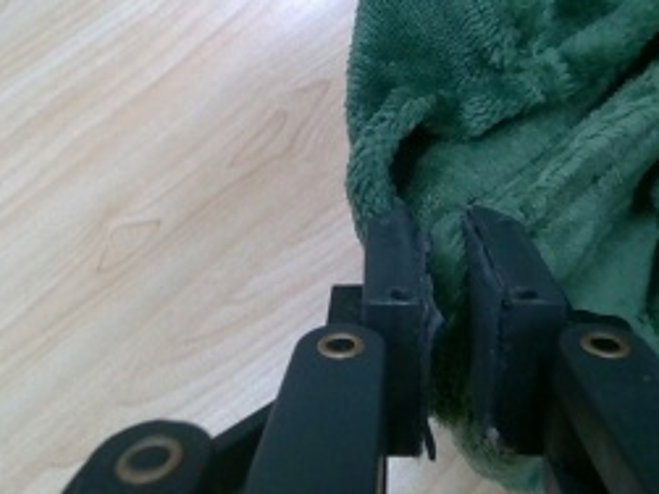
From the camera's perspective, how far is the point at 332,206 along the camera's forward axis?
241 millimetres

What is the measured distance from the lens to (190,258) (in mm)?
240

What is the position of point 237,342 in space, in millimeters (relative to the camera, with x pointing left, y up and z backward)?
(34, -36, -223)

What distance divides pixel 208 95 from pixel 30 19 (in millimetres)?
115

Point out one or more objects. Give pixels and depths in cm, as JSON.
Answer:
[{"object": "fleece", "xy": [615, 130], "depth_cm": 9.6}]

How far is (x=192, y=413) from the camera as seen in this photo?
0.215m

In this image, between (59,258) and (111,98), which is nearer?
(59,258)

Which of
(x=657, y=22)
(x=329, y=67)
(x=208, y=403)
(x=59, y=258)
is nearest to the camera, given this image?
(x=657, y=22)

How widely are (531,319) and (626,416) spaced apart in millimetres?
18

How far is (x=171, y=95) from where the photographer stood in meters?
0.274

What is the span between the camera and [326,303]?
0.737 ft

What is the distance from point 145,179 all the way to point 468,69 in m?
0.190

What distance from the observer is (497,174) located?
97 millimetres

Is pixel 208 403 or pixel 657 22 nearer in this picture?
pixel 657 22

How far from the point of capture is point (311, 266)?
0.231 m

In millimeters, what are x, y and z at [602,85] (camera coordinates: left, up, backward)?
(-54, 32, -108)

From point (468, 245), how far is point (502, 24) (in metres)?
0.040

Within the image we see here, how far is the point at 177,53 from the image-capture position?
0.284 meters
